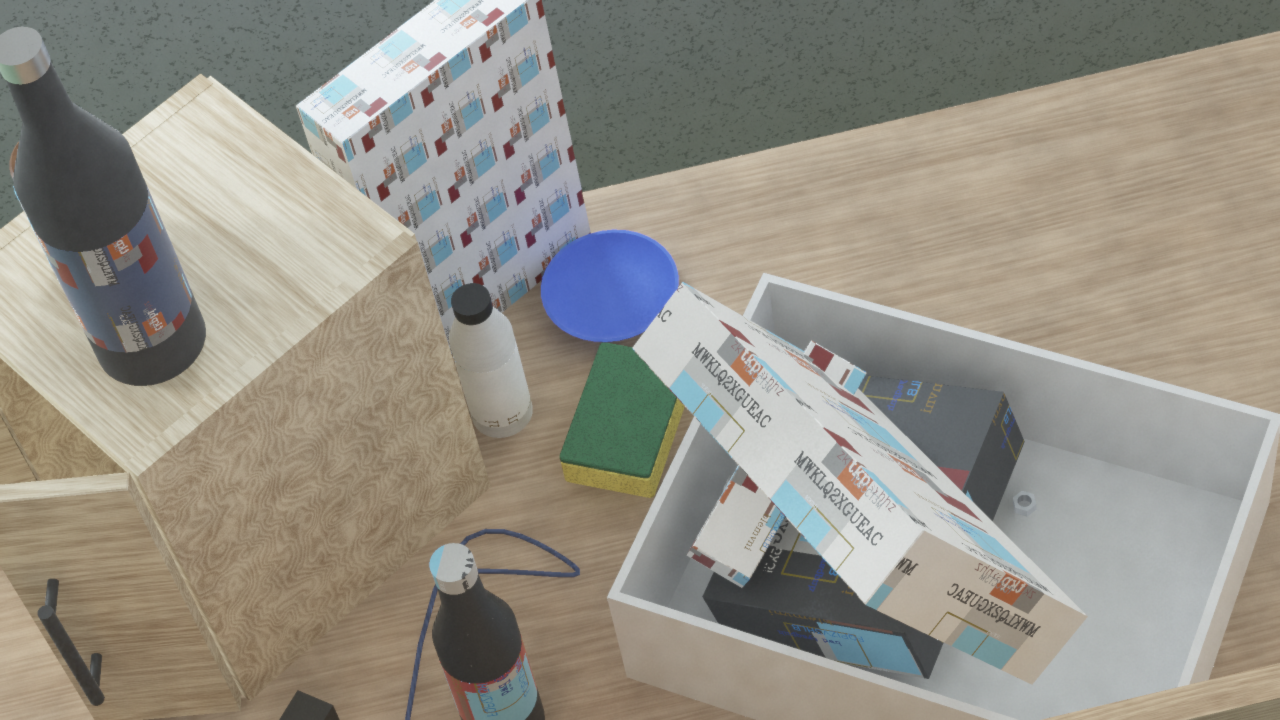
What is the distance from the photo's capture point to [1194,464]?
1.996 metres

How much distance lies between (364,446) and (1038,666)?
50.8cm

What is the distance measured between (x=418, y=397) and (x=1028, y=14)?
883 millimetres

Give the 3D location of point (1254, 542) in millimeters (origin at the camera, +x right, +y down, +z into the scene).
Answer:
(456, 135, 1982)

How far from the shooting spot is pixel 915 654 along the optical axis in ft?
6.179

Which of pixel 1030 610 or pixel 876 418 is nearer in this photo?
pixel 1030 610

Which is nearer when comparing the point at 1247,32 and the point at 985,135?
the point at 985,135

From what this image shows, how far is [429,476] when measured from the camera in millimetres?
2021

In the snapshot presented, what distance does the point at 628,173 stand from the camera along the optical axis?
2.625 metres

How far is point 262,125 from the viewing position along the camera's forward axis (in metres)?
1.914

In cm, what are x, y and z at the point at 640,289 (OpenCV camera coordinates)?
(0.0, -5.8, 218.5)

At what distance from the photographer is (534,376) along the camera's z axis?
215.2 centimetres

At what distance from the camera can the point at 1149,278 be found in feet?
7.017

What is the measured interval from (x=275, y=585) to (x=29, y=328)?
0.267 meters

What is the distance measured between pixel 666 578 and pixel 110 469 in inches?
18.10

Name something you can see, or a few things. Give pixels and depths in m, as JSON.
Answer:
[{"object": "box", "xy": [460, 144], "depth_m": 2.016}, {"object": "bottle", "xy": [98, 225], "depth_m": 1.655}]

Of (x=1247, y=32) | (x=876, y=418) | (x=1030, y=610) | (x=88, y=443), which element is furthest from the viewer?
(x=1247, y=32)

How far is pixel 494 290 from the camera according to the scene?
2.164 meters
